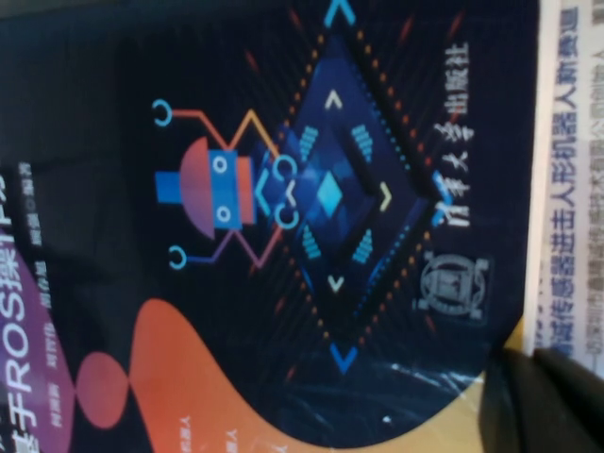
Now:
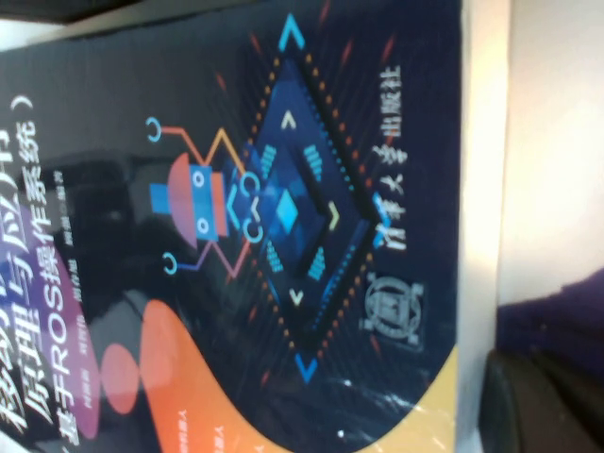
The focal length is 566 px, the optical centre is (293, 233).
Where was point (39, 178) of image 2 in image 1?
out of view
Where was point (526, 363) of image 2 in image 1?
on the gripper
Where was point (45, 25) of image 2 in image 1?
out of view
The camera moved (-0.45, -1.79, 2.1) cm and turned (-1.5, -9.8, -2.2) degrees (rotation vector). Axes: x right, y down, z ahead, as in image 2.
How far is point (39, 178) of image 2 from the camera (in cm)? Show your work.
Match in image 1: out of view, so can't triangulate
Depth ≈ 18.8 cm
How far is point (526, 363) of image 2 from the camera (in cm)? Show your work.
Match in image 1: it moves with the camera, so can't triangulate
Depth ≈ 10.6 cm
